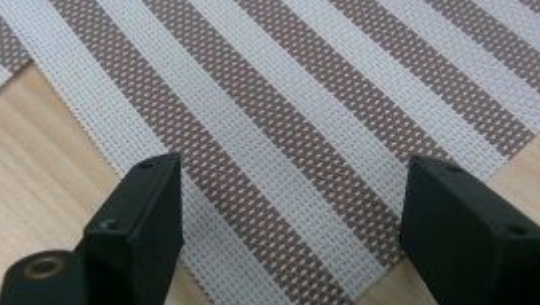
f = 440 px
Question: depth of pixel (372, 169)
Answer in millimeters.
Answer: It's about 116 mm away.

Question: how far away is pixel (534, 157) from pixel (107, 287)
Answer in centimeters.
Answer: Roughly 11.1 cm.

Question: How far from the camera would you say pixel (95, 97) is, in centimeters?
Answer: Roughly 12.3 cm from the viewpoint.

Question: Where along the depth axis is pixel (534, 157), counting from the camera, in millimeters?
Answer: 119 mm, roughly.

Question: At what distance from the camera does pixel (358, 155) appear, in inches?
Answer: It's about 4.6 in away.

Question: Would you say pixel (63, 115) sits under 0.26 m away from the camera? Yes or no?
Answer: yes

